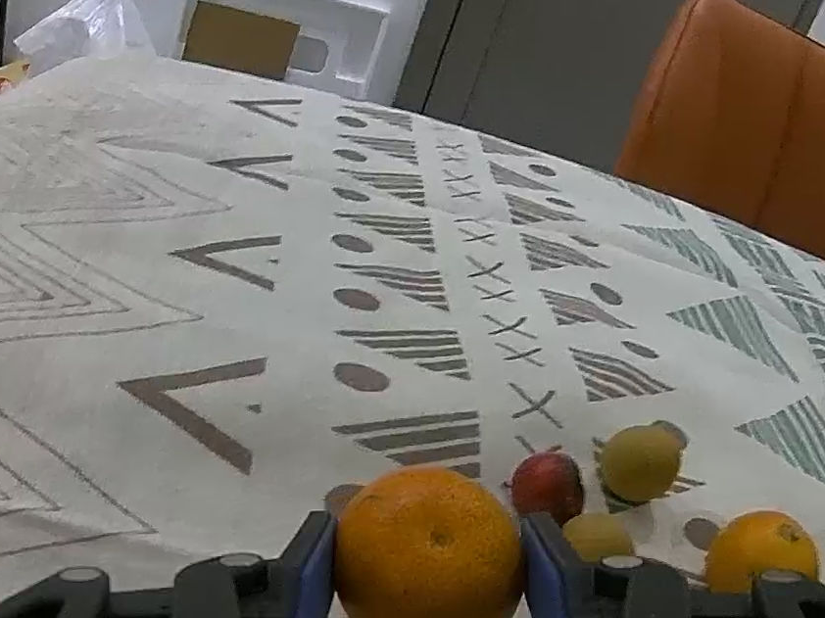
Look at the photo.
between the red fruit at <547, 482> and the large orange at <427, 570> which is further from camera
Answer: the red fruit
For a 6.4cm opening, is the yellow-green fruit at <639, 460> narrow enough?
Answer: yes
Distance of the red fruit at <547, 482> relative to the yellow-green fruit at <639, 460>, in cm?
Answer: approx. 4.1cm
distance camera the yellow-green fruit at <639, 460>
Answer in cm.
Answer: approx. 23.5cm
